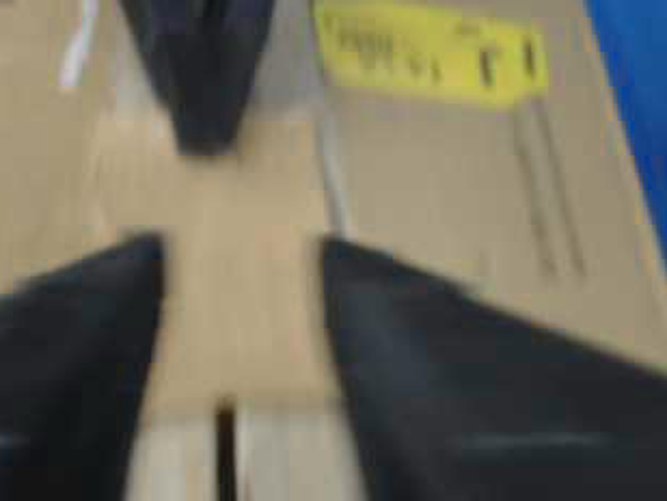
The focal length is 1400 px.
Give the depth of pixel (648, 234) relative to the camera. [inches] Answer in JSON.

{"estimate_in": 13}

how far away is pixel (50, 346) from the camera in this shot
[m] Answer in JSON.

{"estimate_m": 0.12}

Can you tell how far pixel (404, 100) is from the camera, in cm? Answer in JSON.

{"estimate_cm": 34}

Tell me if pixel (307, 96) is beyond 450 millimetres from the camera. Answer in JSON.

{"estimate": false}

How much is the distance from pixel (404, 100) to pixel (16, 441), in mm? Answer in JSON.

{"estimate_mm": 239}

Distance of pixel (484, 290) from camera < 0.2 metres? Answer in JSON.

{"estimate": false}

